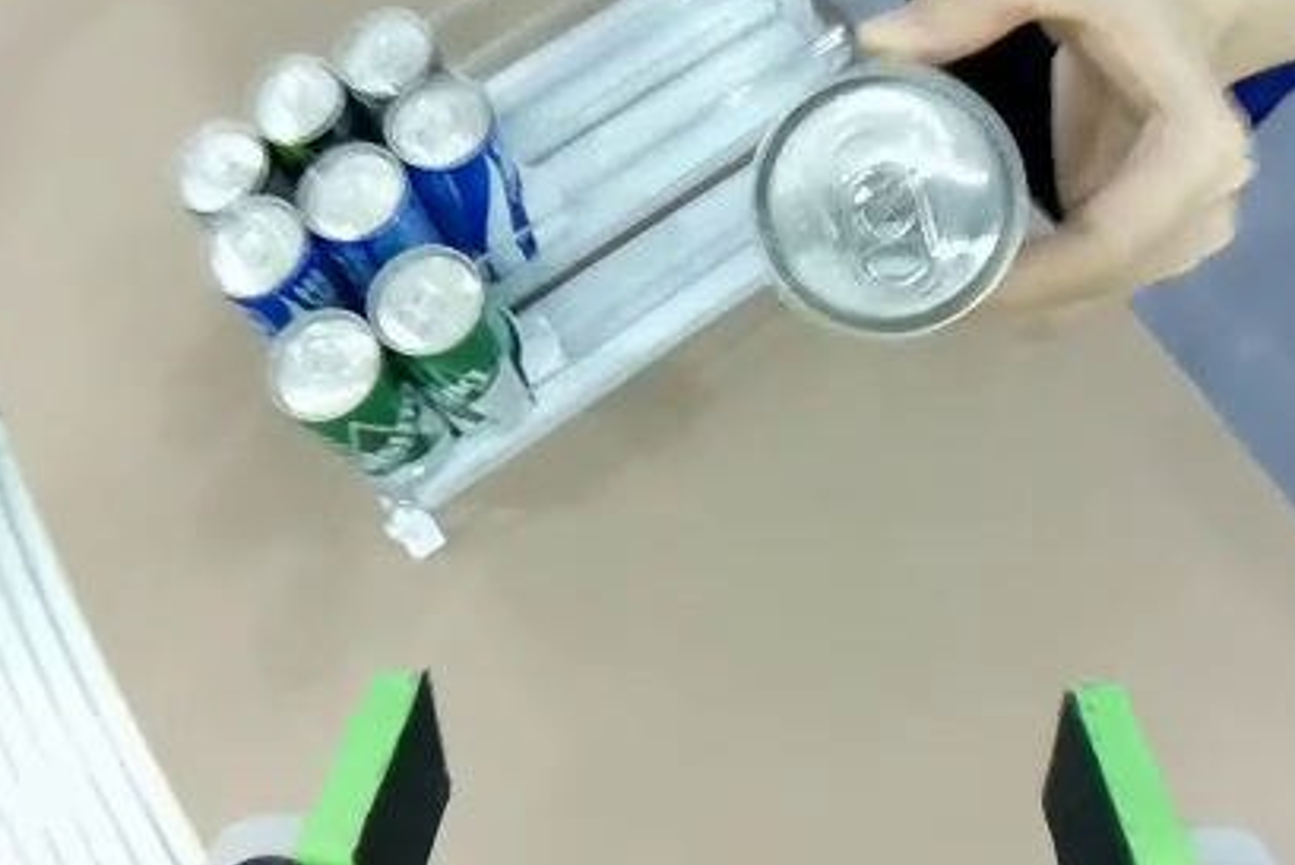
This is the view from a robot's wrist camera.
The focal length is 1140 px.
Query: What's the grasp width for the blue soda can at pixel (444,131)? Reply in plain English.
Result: Maybe 0.049 m.
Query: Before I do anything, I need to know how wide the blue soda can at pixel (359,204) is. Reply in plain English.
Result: Somewhere near 0.050 m.
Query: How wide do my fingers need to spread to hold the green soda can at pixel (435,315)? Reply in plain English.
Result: Around 0.051 m, I'd say.
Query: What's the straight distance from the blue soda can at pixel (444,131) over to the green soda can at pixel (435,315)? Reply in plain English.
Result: They're about 0.094 m apart.
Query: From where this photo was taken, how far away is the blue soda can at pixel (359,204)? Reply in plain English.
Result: Roughly 0.501 m from the viewpoint.
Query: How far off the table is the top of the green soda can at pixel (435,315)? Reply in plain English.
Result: It reaches 0.139 m.
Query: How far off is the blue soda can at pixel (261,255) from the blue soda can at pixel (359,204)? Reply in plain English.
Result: 0.052 m
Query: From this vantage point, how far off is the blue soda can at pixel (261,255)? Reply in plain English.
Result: Approximately 0.495 m.
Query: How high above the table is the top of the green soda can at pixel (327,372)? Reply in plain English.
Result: Its top is 0.140 m up.
